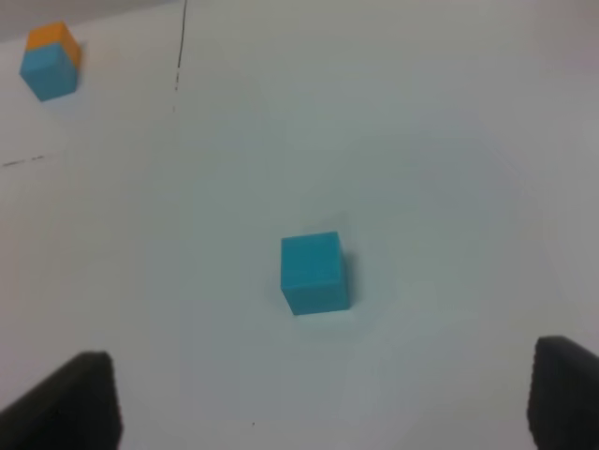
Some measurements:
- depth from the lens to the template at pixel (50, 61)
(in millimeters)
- 581 mm.
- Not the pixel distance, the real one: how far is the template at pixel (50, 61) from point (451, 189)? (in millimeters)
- 419 mm.
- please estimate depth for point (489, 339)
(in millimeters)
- 366 mm.
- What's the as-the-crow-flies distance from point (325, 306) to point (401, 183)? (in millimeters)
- 125 mm.
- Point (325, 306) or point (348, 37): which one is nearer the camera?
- Point (325, 306).
